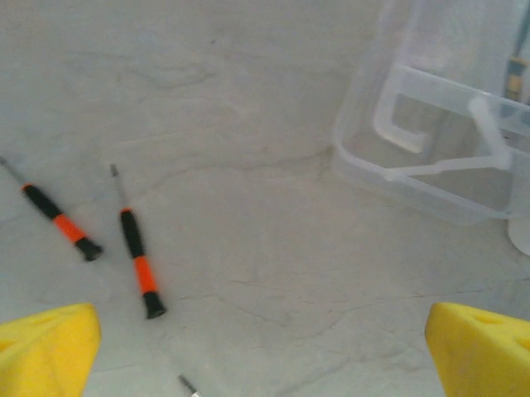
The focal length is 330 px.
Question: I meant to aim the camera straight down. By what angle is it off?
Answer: 24°.

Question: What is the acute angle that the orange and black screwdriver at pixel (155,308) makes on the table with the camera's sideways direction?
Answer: 66°.

